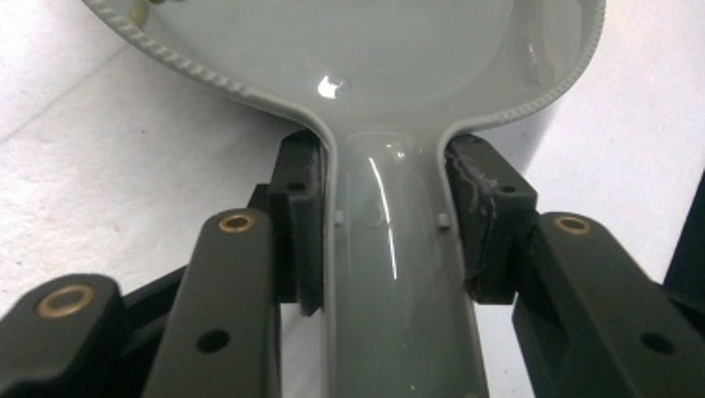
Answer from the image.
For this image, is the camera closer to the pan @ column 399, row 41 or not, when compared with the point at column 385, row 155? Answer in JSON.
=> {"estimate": false}
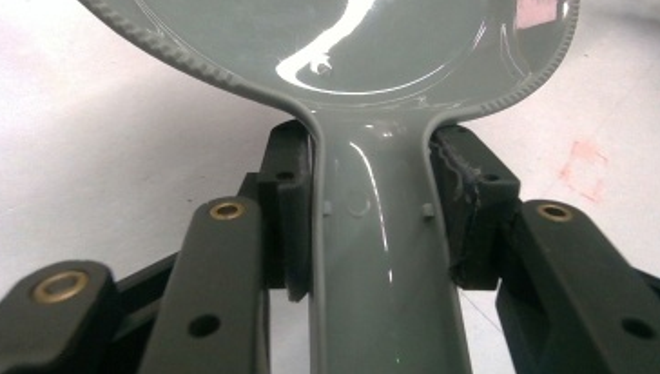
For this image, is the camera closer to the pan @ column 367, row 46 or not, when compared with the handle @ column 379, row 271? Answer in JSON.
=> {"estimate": false}
